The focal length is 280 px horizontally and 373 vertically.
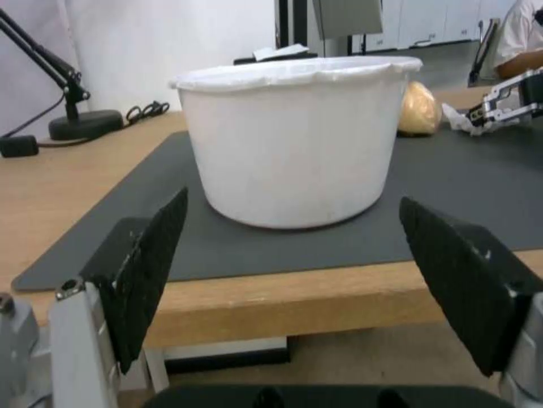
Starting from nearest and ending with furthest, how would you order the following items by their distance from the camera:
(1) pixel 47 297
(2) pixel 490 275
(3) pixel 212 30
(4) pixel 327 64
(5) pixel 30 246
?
(2) pixel 490 275, (1) pixel 47 297, (5) pixel 30 246, (4) pixel 327 64, (3) pixel 212 30

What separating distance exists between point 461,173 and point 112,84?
80.7cm

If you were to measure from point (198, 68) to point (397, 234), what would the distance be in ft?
2.197

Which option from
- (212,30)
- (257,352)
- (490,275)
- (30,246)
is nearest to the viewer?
(490,275)

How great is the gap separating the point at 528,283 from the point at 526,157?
36.0 centimetres

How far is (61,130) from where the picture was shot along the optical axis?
0.554 meters

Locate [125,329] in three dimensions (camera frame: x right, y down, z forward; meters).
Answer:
(-0.044, 0.028, 0.083)

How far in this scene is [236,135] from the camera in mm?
198

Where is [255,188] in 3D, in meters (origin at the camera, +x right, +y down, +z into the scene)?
(-0.012, -0.009, 0.212)

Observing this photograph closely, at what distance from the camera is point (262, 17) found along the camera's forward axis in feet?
2.364

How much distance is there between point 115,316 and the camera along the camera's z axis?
79 millimetres

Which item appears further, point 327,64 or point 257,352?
point 257,352

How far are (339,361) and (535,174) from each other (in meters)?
0.912

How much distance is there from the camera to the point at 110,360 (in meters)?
0.077

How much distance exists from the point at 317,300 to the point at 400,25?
2953mm

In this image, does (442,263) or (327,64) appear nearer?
(442,263)

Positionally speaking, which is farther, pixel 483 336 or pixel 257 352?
pixel 257 352

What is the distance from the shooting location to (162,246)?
10.6 cm

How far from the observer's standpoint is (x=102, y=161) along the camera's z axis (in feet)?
1.390

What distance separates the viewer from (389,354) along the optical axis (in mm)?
1075

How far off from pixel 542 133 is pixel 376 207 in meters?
0.351

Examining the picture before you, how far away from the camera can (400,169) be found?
0.319 meters

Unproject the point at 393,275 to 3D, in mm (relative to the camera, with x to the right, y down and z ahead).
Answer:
(84, 36, 187)
